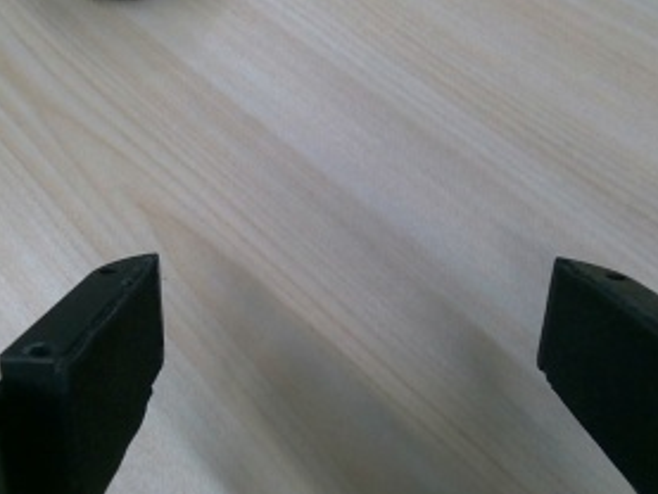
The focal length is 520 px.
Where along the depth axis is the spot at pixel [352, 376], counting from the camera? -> 12.4 centimeters
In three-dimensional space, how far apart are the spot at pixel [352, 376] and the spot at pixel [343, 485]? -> 2.4 centimeters
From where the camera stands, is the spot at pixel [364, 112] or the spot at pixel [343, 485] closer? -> the spot at pixel [343, 485]
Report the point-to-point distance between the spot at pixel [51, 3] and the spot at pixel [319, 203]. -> 11.3 centimeters
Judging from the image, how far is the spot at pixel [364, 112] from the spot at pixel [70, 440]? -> 11.1 centimeters
